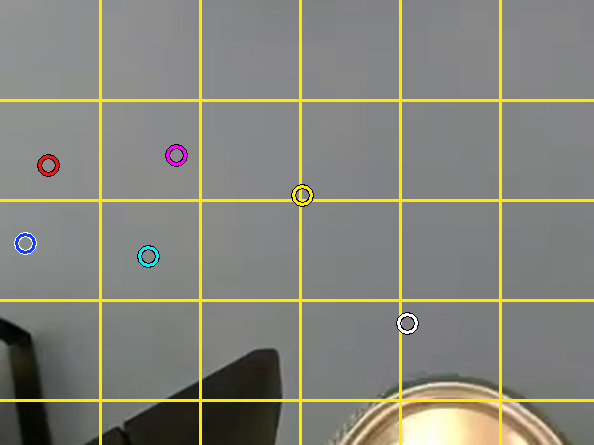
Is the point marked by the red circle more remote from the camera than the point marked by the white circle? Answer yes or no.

Yes

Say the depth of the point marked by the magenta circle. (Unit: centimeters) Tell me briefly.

Depth: 32.4 cm.

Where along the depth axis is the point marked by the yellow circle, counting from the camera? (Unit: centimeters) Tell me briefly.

Estimated at 29.9 cm.

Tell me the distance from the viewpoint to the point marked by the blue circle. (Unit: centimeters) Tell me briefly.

31.6 cm.

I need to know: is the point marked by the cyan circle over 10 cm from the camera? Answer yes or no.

Yes

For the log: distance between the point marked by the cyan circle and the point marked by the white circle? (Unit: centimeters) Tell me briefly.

About 12.4 cm apart.

